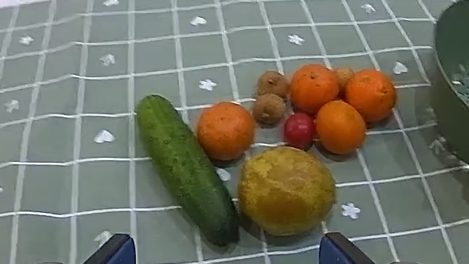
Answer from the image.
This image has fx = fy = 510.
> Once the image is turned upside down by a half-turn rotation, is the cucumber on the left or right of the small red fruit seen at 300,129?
right
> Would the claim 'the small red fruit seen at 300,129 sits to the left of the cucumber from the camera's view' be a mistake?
yes
